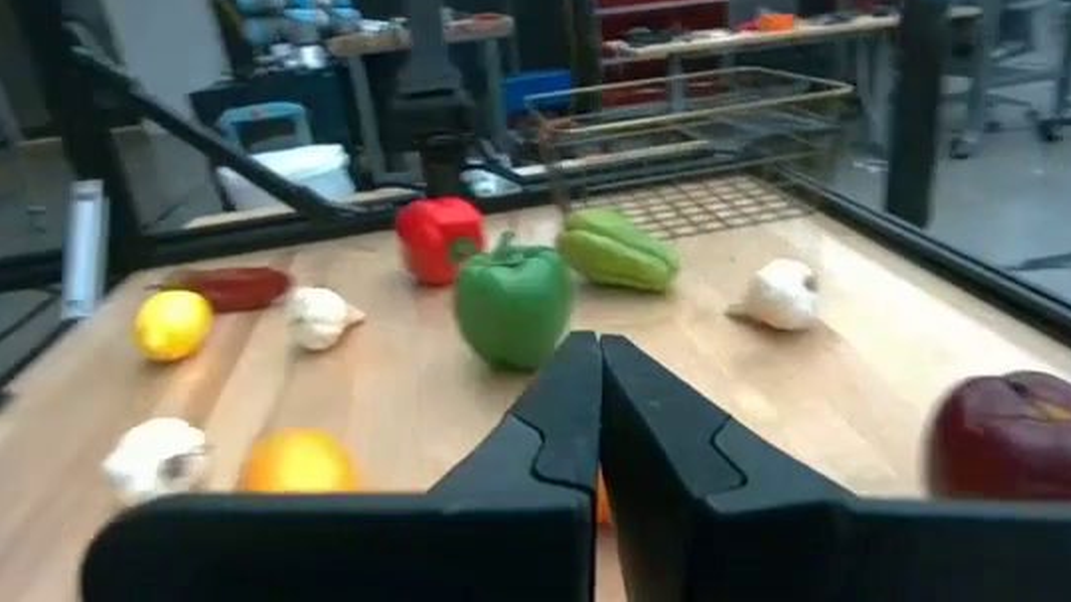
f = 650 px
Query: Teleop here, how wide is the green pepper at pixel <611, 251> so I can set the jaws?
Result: about 5.4 centimeters
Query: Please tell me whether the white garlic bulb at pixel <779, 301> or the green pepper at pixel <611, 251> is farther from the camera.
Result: the green pepper
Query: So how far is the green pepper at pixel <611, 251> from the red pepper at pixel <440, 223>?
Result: about 15.3 centimeters
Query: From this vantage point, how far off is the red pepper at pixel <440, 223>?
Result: about 55.8 centimeters
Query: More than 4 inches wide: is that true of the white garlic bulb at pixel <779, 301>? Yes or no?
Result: no
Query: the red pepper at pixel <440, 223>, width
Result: about 7.1 centimeters
